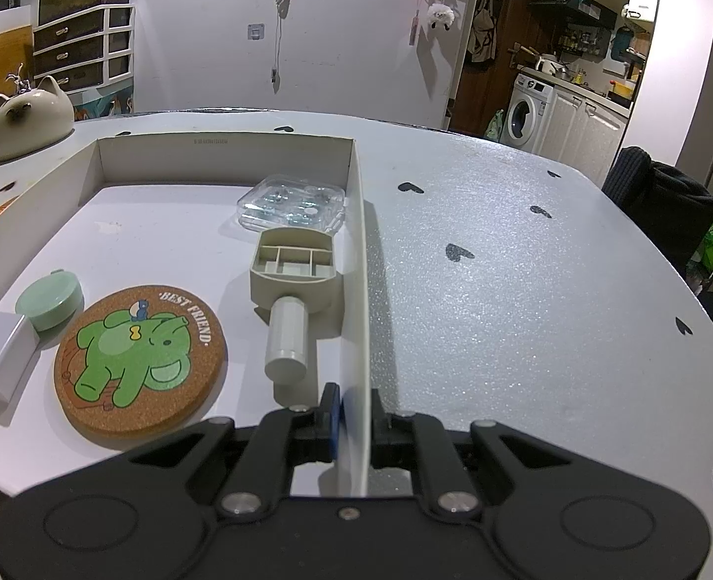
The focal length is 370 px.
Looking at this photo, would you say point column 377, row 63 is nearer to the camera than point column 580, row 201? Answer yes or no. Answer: no
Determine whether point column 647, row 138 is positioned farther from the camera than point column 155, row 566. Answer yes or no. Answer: yes
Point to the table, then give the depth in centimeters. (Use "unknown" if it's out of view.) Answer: column 518, row 269, 28.8 cm
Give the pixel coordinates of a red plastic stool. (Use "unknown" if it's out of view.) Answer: unknown
